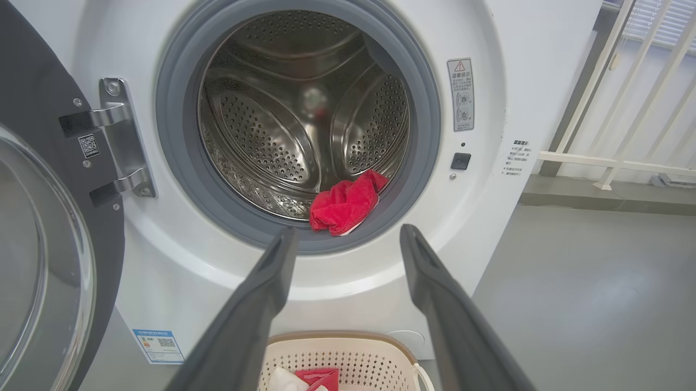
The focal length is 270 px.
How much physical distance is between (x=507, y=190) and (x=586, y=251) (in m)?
1.034

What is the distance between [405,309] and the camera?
472 mm

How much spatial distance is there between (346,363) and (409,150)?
42.0cm

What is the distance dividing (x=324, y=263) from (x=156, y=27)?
1.166ft

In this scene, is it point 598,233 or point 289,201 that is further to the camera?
point 598,233

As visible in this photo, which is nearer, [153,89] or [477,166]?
[153,89]

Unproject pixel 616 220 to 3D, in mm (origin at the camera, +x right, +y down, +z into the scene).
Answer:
(1376, 55, 1301)

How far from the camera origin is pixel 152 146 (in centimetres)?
31.1

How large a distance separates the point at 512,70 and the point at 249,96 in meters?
0.557

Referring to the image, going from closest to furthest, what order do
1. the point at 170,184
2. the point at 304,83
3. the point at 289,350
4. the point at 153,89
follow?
1. the point at 153,89
2. the point at 170,184
3. the point at 289,350
4. the point at 304,83

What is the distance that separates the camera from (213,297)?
1.372 ft

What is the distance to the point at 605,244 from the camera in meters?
1.095

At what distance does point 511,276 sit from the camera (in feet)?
2.900

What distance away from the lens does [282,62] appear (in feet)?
1.929

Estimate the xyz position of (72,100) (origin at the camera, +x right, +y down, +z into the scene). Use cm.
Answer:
(-25.2, -10.0, 22.6)

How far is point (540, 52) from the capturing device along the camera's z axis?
0.898 ft

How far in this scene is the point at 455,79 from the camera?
0.982 ft

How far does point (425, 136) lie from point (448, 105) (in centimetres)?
4.4

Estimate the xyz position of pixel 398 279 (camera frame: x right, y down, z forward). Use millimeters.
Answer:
(82, 115, 429)

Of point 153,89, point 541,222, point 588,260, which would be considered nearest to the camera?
point 153,89

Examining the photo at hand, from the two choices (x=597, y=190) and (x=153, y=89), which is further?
(x=597, y=190)

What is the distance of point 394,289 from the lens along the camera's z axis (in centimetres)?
44.2

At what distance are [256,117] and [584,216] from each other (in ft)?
5.219
